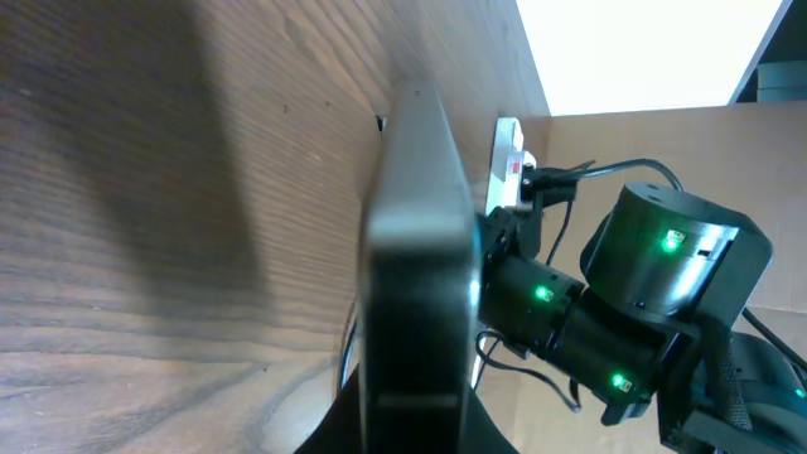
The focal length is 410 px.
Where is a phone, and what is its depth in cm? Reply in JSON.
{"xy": [410, 252], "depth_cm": 5.0}
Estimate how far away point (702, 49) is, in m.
0.715
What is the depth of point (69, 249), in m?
0.143
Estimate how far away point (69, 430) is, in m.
0.148
